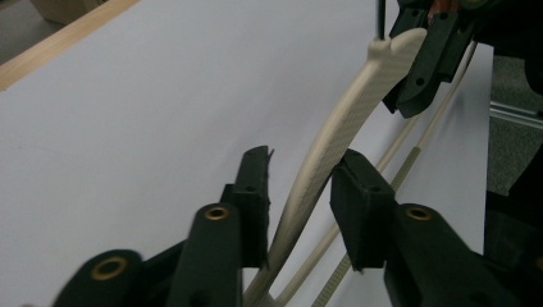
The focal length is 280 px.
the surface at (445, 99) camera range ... 277 mm.
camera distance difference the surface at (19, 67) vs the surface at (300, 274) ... 192 mm.
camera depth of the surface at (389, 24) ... 361 mm.
